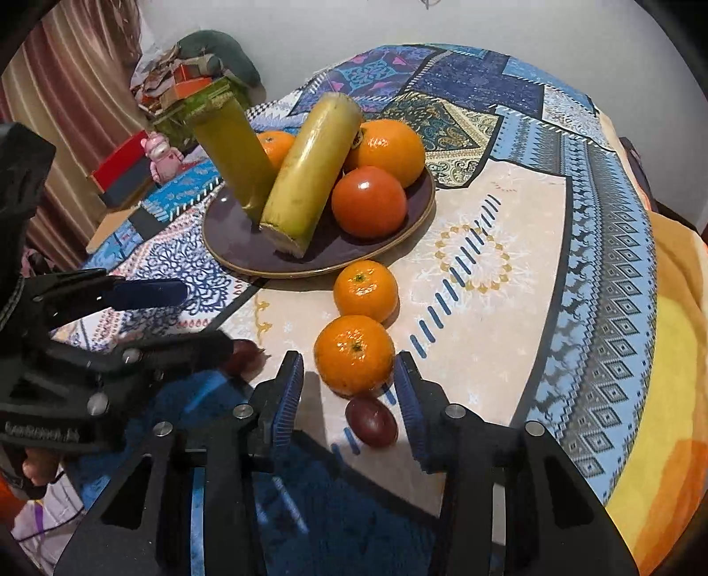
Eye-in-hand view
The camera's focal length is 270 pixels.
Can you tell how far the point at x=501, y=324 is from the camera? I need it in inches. 5.4 inches
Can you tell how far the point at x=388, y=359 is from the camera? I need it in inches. 4.6 inches
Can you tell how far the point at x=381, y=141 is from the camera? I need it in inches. 6.8 inches
